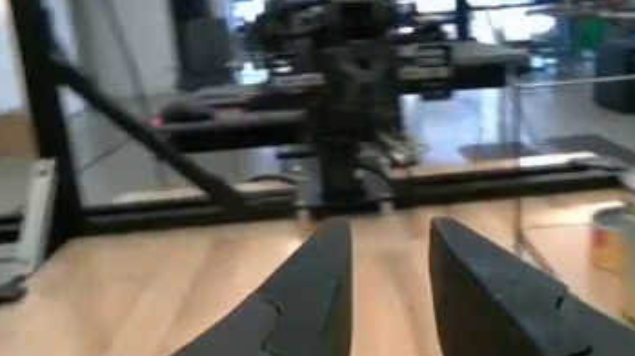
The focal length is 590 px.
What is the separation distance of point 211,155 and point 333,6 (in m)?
0.639

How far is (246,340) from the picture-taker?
0.210 feet

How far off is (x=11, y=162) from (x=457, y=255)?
16.861 ft

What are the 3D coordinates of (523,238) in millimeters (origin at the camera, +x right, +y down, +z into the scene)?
(192, 56, 547)

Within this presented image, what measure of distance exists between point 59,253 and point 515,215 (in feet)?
1.835

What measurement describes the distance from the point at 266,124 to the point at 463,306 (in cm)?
106.4

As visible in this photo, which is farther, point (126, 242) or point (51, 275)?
point (126, 242)

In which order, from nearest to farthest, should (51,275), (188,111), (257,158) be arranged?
(51,275), (257,158), (188,111)

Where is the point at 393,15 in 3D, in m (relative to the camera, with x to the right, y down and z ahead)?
(0.077, -0.163, 0.580)

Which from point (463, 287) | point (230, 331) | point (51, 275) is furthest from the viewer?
point (51, 275)

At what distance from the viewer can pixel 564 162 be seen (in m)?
0.833

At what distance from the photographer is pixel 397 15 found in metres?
0.588

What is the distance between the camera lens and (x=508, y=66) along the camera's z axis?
1138 millimetres

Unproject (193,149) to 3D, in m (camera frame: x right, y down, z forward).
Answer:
(-0.241, -0.057, 1.168)

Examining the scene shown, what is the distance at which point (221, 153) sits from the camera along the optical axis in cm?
116.3

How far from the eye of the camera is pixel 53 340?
21.16 inches

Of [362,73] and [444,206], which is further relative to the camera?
[444,206]

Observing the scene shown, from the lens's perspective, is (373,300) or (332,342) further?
(373,300)

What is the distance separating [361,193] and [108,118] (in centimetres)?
33.5

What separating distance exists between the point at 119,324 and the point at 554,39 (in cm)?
484.5

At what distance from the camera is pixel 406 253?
0.642 m

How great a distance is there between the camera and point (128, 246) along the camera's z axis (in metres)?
0.744

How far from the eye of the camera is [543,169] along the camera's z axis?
812mm
